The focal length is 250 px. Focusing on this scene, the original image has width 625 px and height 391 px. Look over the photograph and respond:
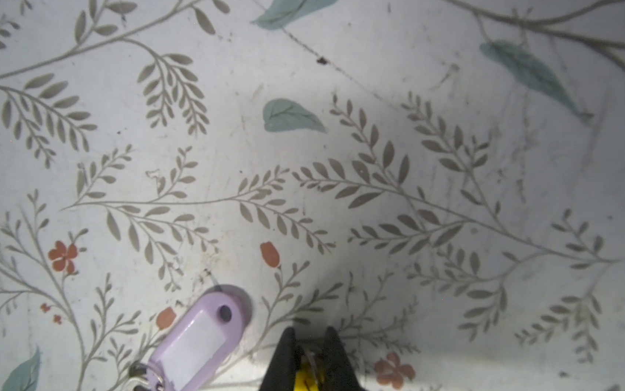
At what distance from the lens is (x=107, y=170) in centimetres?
9.6

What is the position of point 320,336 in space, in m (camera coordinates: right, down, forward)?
(0.003, 0.052, 0.096)

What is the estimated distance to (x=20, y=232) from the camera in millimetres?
101

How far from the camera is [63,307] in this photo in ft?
0.335

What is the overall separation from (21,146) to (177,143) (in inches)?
2.52

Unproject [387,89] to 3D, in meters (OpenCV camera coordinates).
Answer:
(0.026, -0.035, 0.088)

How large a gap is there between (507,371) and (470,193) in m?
0.065

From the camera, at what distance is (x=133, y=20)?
91mm

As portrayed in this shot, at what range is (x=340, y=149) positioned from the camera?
9.0cm

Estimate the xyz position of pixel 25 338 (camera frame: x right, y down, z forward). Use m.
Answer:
(-0.123, 0.057, 0.104)

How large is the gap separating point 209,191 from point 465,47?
102 mm

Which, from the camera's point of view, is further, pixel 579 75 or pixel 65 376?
pixel 65 376

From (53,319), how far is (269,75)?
0.426 ft

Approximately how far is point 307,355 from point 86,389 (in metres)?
0.098

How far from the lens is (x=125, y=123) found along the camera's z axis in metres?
0.094

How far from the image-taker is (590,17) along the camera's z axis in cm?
8.2

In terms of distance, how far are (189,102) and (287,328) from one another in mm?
86

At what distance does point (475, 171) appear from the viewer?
0.088m

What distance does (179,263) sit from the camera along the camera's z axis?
0.097 m
